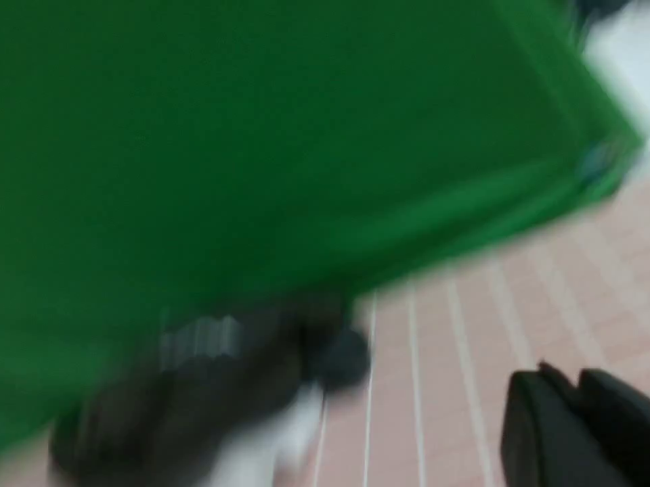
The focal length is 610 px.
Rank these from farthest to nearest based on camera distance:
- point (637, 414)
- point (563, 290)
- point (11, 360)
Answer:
point (11, 360), point (563, 290), point (637, 414)

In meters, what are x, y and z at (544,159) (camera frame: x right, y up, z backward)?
(0.231, 0.089, -0.647)

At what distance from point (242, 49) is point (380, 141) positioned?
171mm

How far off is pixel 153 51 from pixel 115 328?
384 mm

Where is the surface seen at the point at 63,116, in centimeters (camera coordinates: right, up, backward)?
(-29.0, 14.1, -69.0)

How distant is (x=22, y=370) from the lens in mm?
886

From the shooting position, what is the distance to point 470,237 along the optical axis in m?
0.69

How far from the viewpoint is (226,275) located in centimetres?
77.3

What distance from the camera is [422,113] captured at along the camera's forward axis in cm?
64.1

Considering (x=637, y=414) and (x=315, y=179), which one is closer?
(x=637, y=414)

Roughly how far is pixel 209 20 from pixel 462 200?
0.33 meters

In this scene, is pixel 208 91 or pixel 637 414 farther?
pixel 208 91

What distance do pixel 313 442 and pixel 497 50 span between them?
40.6cm

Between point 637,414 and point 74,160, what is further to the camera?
point 74,160

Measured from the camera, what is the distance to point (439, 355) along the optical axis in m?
0.52

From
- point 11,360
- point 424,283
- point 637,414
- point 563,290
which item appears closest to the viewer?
point 637,414

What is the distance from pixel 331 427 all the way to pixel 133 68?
16.50 inches

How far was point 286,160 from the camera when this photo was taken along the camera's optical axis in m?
0.69

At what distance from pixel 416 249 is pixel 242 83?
0.27m

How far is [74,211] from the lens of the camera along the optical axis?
75.5 centimetres

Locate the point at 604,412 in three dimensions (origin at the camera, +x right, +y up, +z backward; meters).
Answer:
(0.043, -0.026, -0.093)

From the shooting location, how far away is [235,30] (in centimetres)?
62.0

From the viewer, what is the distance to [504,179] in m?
0.66
